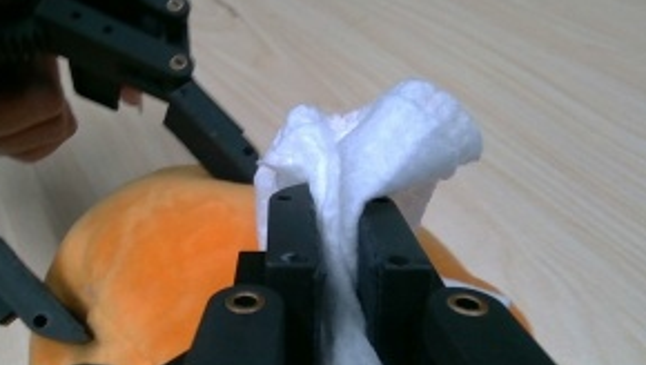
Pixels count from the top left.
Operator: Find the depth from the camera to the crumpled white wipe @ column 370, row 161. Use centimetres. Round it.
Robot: 10
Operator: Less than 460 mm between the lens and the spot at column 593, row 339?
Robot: yep
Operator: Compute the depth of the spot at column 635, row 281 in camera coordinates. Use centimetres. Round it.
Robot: 22
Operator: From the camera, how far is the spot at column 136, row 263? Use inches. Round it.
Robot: 4
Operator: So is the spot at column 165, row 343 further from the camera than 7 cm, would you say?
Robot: yep
